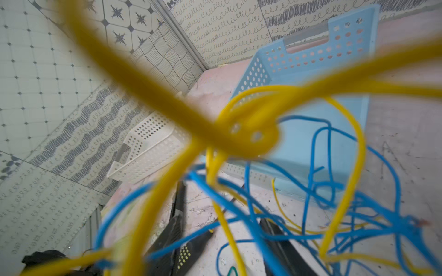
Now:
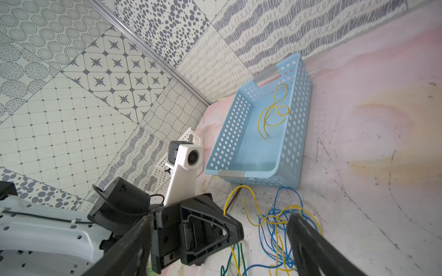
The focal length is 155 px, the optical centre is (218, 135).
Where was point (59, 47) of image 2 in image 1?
out of view
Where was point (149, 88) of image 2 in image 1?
[131, 28]
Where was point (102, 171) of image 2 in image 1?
[53, 127]
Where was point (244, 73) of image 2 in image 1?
[262, 34]
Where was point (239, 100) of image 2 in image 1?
[256, 67]
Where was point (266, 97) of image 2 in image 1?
[293, 70]
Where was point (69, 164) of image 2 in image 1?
[0, 109]
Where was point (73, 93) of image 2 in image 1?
out of view
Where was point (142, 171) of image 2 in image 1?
[112, 135]
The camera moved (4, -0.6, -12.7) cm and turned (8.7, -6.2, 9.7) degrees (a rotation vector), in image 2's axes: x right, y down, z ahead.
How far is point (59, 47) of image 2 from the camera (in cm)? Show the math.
Same point in image 1: out of view, so can't triangulate
Depth ~ 61.6 cm
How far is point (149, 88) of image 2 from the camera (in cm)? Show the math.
Same point in image 1: (131, 28)
Lens distortion: small, but non-square pixels can throw off triangulation
Depth ~ 80.1 cm
